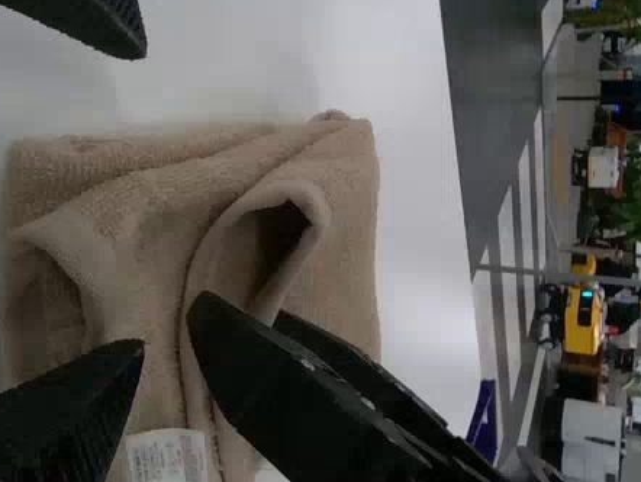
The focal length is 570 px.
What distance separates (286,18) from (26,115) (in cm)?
17.5

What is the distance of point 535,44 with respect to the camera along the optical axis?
5.843m

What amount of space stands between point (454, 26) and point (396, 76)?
3.226 m

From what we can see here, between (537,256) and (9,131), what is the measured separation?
273.59 inches

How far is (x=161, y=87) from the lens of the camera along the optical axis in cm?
25.8

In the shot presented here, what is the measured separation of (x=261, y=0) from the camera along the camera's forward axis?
0.312 meters

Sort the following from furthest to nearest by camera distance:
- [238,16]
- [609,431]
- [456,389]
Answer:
[609,431] > [456,389] > [238,16]

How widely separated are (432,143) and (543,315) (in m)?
7.283

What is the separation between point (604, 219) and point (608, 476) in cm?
480.8

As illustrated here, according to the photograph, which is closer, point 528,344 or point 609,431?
point 528,344

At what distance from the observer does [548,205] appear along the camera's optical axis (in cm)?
704.7

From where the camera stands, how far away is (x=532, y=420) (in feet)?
24.062

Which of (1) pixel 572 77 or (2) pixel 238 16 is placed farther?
(1) pixel 572 77

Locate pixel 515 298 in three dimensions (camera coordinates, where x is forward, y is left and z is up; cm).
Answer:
(574.8, -200.0, -58.8)

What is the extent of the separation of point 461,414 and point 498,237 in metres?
4.377

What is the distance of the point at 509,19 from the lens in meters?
4.666

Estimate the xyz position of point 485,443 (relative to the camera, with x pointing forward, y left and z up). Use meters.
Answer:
(2.298, -0.663, -0.813)

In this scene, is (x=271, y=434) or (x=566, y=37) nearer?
(x=271, y=434)

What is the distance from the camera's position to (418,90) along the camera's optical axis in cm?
52.0

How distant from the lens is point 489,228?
4.553 meters

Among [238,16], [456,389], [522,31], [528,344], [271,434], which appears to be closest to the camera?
[271,434]

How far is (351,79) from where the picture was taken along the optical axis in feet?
1.341

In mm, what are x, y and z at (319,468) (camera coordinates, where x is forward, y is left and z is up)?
(188, 0, -72)
